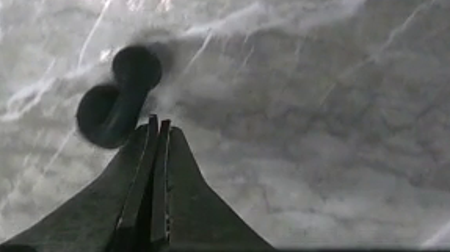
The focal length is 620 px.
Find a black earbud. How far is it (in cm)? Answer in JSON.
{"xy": [112, 107], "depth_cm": 15.9}
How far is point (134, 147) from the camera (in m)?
0.126
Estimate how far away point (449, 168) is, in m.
0.154
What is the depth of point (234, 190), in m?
0.169
